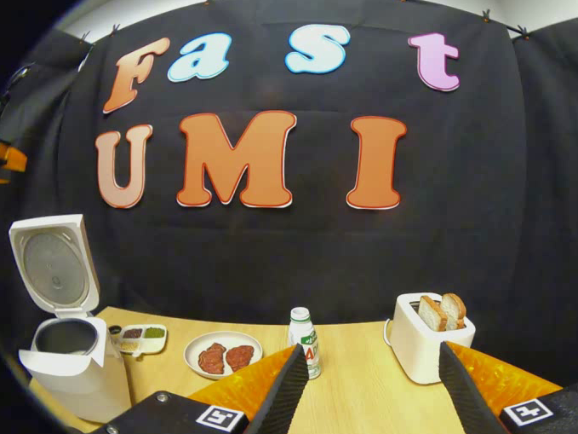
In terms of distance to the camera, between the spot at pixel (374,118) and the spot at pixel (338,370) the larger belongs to the spot at pixel (374,118).
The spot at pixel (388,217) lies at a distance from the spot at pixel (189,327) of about 71.3 centimeters.
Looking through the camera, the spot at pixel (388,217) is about 74.3 centimeters away.
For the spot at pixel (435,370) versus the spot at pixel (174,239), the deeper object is the spot at pixel (174,239).
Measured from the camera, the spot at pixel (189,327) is 73.0 centimeters away.
